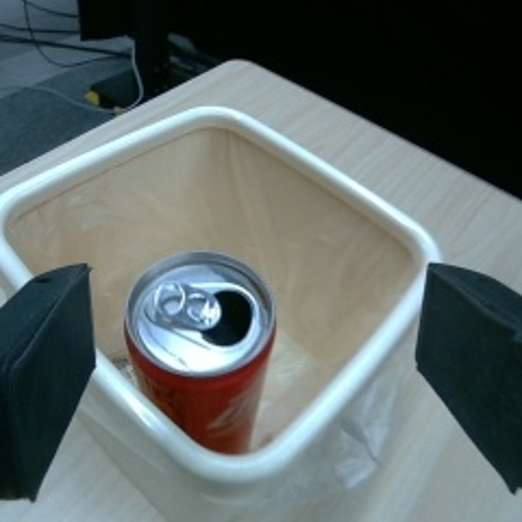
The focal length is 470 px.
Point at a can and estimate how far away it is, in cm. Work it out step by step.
Position in the image: (201, 309)
Endpoints: (125, 331), (265, 363)
Size in the image = √((265 - 125)² + (363 - 331)²) = 144 px
Physical size ≈ 5.2 cm
Distance = focal length × physical size / size in the image = 470 × 5.2 / 144 = 17.0 cm
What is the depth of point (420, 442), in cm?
31.0
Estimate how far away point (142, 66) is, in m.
1.637
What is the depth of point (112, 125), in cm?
49.4
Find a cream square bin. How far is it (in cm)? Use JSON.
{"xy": [201, 183], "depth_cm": 29.1}
